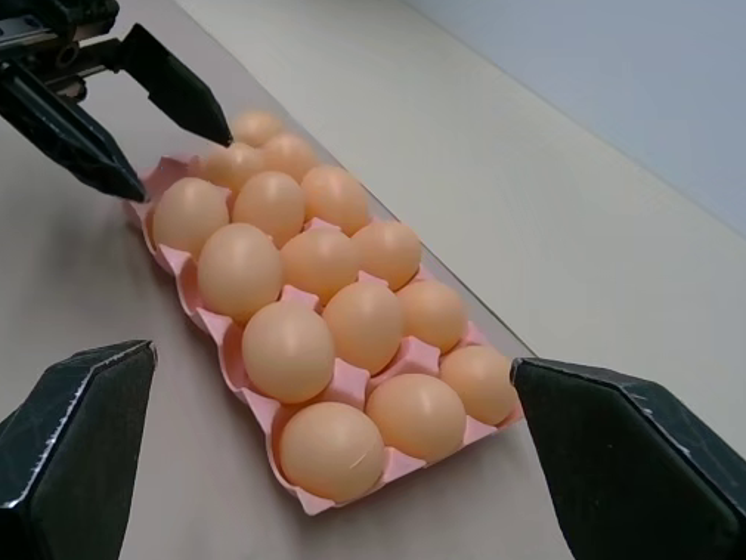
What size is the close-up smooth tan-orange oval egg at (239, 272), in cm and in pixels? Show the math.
Actual span ≈ 3.8 cm
Endpoints: (198, 272), (281, 272)
Span in pixels = 281 − 198 = 83 px
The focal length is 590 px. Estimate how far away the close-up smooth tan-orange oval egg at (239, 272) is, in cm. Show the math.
Distance from the camera = focal length × actual span / span in pixels = 590 × 3.8 / 83 = 27.0 cm
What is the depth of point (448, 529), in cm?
25.0
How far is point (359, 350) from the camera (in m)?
0.27
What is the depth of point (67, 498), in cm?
6.4
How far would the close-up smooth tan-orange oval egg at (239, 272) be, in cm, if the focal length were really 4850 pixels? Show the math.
Distance from the camera = focal length × actual span / span in pixels = 4850 × 3.8 / 83 = 222.0 cm
